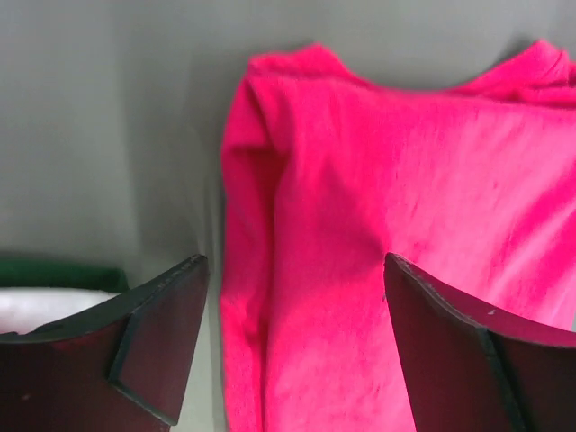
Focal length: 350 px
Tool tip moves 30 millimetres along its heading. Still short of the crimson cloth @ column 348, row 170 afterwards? no
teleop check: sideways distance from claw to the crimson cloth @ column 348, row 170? right by 1.9 centimetres
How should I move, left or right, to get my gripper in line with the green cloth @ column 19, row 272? left
